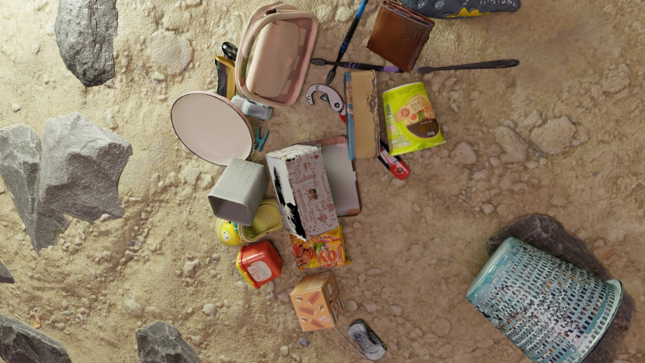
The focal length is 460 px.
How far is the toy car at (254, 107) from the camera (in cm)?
98.7
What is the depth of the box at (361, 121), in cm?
89.4
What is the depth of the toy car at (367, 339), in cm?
106.4
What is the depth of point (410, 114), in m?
0.82
